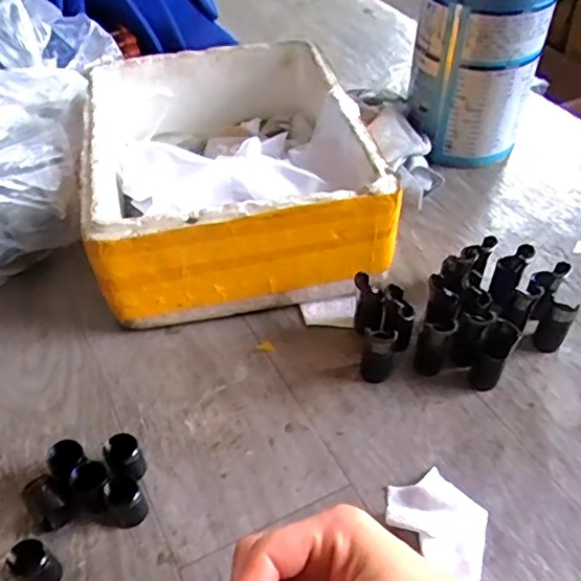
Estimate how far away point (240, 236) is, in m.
0.483
